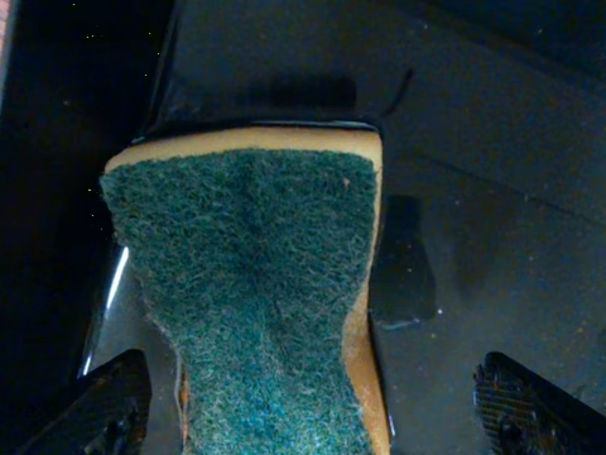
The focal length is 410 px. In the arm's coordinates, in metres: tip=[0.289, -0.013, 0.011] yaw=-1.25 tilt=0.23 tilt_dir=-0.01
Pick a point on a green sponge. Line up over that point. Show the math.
Green sponge: at (248, 291)
Where the gripper would land: (309, 373)
Gap right in the picture ≈ -0.014 m
Gap up in the picture ≈ 0.022 m
Picture right, in the arm's axes = (cos(yaw), sin(yaw)) = (cos(-1.25), sin(-1.25)) = (0.315, -0.949)
Picture up, in the arm's axes = (-sin(yaw), cos(yaw)) = (0.949, 0.315)
Move = gap right × picture right + gap up × picture up = -0.014 × (0.315, -0.949) + 0.022 × (0.949, 0.315) = (0.016, 0.020) m
Goal = tip + move = (0.289, -0.013) + (0.016, 0.020) = (0.305, 0.007) m
Distance to move = √(0.016² + 0.020²) = 0.026 m
Lined up before the move (within 0.02 m)? 0.026 ≥ 0.02, so no
